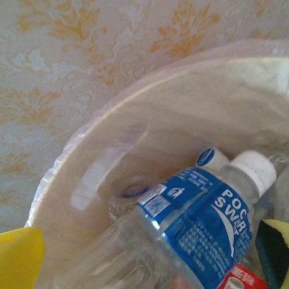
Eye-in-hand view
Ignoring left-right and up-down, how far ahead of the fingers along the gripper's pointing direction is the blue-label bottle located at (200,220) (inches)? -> About 1.2 in.
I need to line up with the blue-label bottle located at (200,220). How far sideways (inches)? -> 1.1 in to the right.
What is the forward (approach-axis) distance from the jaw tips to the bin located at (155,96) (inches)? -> About 3.5 in.
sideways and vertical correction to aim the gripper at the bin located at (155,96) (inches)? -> 0.1 in to the right, 1.2 in up.
